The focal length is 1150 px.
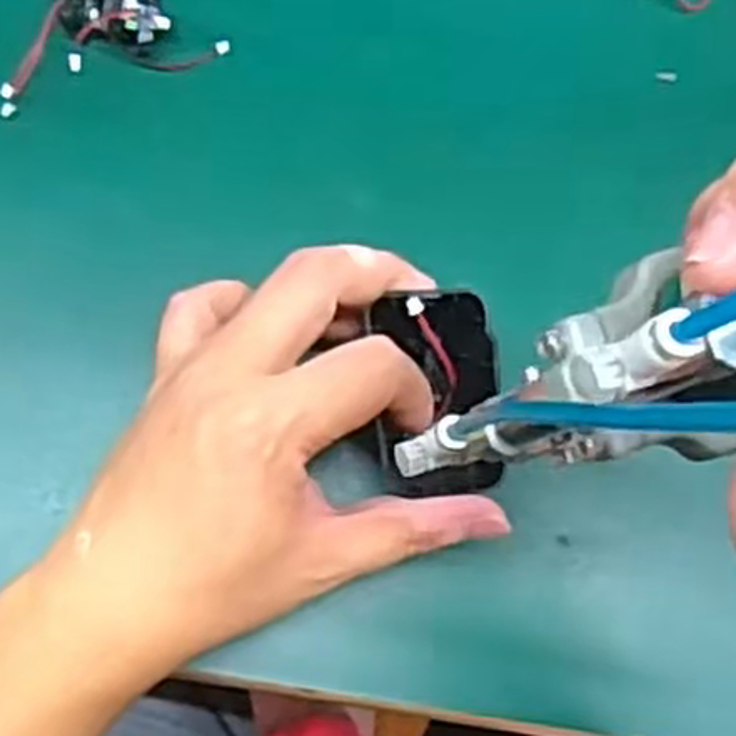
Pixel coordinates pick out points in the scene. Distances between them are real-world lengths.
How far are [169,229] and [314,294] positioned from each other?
0.288ft

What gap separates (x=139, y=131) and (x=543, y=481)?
19.9cm

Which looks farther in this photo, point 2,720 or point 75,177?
point 75,177

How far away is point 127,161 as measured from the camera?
0.43 meters

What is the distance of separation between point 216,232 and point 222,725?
27.8cm

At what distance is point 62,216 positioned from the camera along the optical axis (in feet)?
1.41

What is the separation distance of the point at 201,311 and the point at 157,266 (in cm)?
3.7

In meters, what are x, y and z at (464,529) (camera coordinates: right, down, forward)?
(0.031, 0.054, 0.384)

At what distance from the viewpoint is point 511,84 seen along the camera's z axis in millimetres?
464

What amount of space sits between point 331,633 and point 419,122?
0.20 meters

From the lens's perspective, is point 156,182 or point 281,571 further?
point 156,182

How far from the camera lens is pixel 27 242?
42.7cm

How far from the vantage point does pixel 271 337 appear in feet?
1.19

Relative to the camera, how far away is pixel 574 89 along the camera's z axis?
463mm

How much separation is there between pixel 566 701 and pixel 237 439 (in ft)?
0.56

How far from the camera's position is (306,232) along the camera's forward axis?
17.29 inches

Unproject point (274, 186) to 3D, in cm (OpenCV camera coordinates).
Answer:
(-3.6, -6.9, 44.0)

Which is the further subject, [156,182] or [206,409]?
[156,182]

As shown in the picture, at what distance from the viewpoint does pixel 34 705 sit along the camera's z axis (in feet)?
1.12

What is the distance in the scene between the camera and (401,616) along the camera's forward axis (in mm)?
424

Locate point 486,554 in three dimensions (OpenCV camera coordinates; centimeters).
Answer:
(4.3, 6.9, 42.7)
